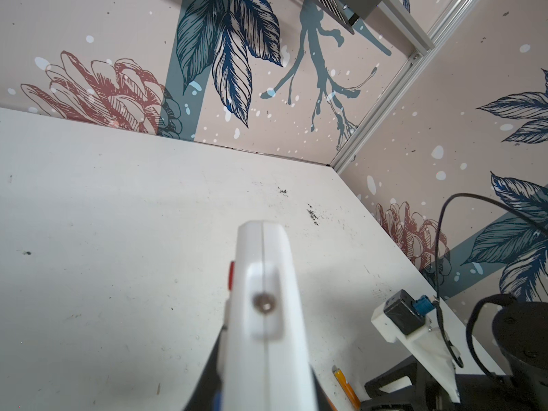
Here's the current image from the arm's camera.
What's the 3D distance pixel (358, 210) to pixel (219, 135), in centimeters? Measured point to point, pixel (358, 210) and pixel (219, 135) are 46.7 centimeters apart.
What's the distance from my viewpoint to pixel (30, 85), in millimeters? Pixel (30, 85) has a depth from the camera of 349 millimeters.
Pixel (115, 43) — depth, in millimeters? Pixel (115, 43) sits 373 millimeters from the camera.
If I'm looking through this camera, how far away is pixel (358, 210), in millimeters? Seen from the camera, pixel (358, 210) lies at a depth of 737 millimeters.
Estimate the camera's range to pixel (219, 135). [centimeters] The distance from the camera to pixel (219, 135) is 59.9 centimeters.
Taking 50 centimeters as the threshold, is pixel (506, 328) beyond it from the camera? No.
